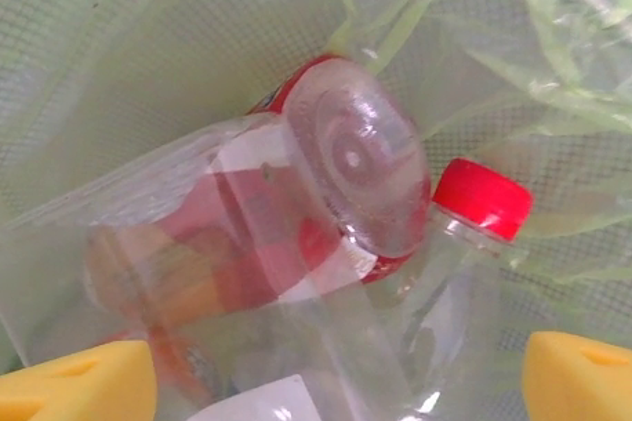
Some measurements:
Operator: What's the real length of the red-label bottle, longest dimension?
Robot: approx. 2.7 inches
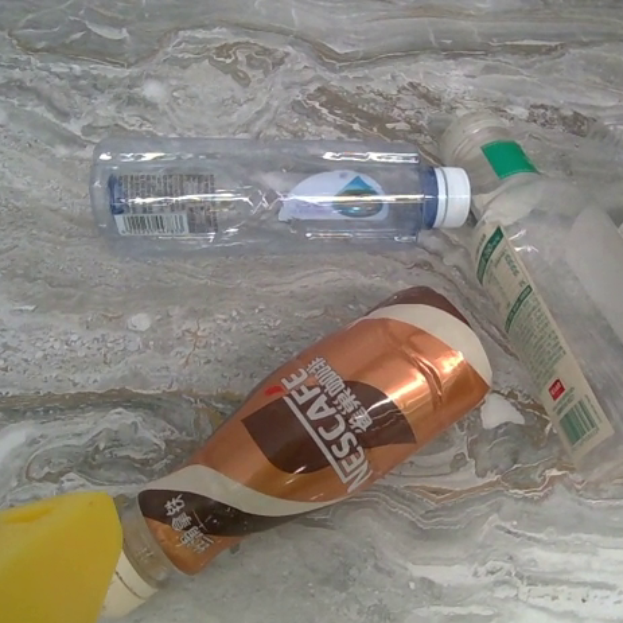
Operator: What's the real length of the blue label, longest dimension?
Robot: approx. 1.9 inches
